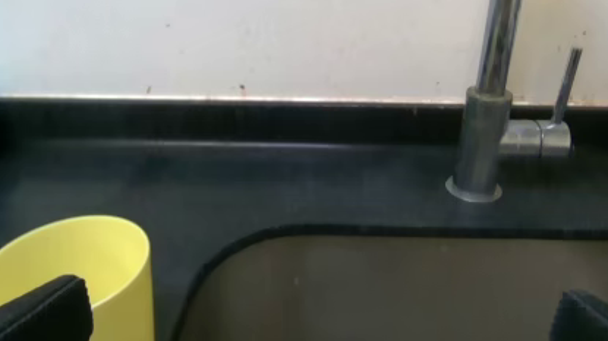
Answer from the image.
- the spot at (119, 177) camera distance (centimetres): 46
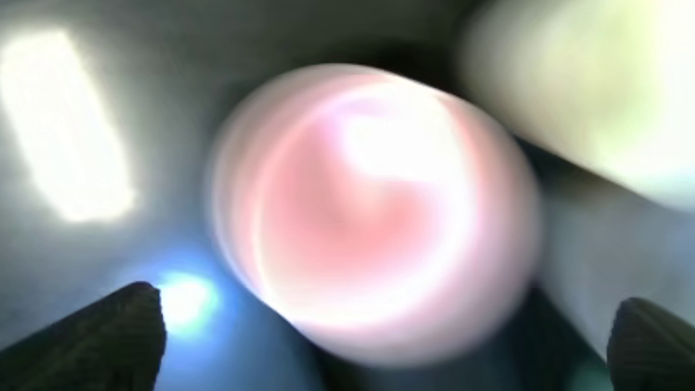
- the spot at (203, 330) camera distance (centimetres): 24
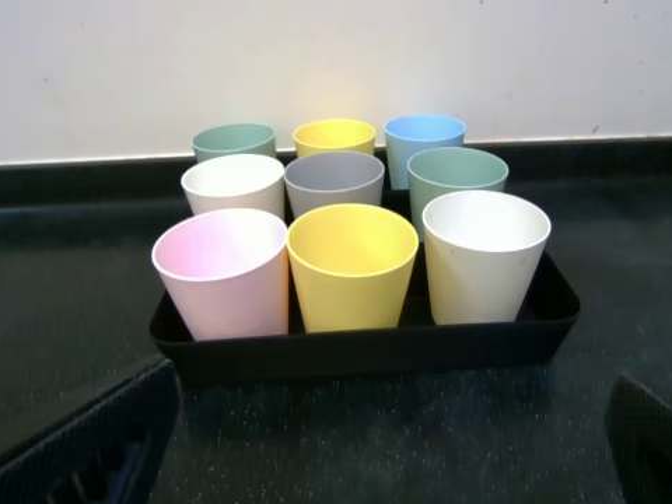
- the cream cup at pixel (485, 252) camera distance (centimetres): 26
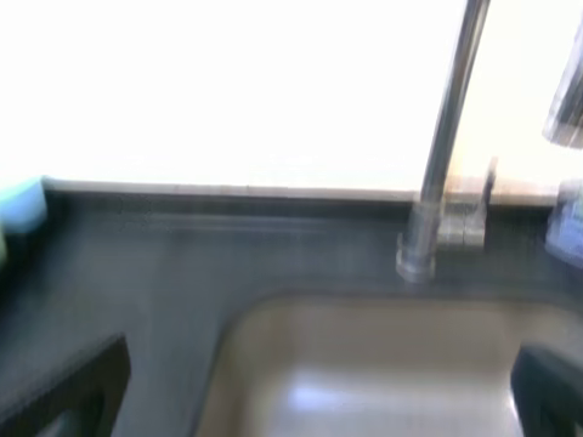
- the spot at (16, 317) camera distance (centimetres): 45
